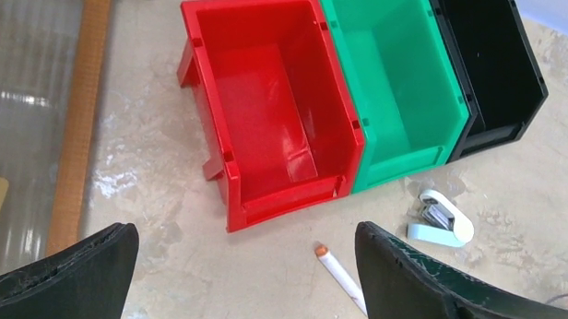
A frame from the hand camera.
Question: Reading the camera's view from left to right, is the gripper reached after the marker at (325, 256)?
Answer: no

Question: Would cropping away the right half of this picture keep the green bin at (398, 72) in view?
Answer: no

